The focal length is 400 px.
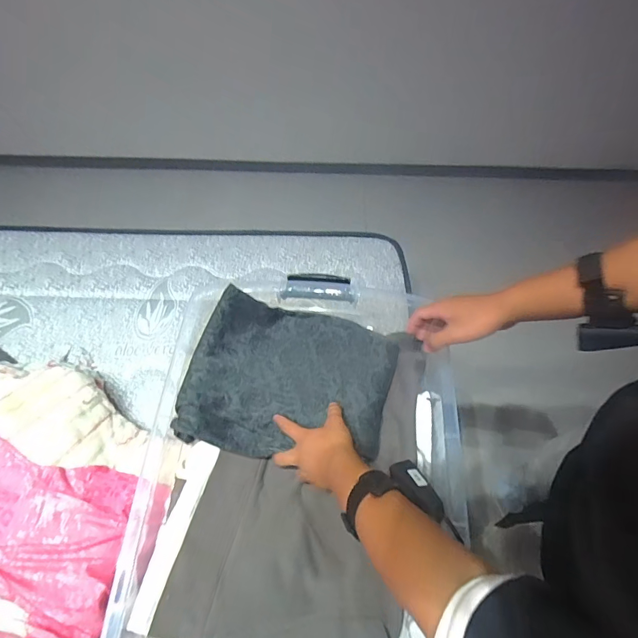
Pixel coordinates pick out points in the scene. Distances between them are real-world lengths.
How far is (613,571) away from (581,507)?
0.046 meters

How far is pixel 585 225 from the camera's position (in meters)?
1.368

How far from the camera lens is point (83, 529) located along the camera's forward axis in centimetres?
63.7

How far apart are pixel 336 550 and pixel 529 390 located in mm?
1153

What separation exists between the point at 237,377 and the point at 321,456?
198 millimetres

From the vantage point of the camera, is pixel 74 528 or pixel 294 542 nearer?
pixel 294 542

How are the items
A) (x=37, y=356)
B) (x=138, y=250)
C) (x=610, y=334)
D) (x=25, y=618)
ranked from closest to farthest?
(x=610, y=334), (x=25, y=618), (x=37, y=356), (x=138, y=250)

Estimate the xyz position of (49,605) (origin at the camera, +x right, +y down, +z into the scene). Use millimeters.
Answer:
(-392, 416, 574)

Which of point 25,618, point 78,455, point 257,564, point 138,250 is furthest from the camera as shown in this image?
point 138,250

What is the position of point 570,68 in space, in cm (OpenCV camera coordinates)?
(38.7, -38.6, 60.8)

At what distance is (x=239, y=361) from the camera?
0.645 meters

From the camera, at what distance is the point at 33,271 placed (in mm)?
1041

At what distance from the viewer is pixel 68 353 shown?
0.924 m

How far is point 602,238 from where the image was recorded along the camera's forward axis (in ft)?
4.396

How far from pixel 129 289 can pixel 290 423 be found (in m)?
0.662

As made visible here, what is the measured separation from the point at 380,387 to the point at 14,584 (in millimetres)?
606

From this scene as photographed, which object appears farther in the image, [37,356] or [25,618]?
[37,356]

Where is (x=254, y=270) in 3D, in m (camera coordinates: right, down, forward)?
(-0.171, -0.127, 1.046)

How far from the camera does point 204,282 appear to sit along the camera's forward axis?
3.379 ft

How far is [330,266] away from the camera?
3.463 feet

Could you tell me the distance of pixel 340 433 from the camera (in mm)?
508

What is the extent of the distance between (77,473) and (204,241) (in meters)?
0.645

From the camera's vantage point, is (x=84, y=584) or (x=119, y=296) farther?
(x=119, y=296)
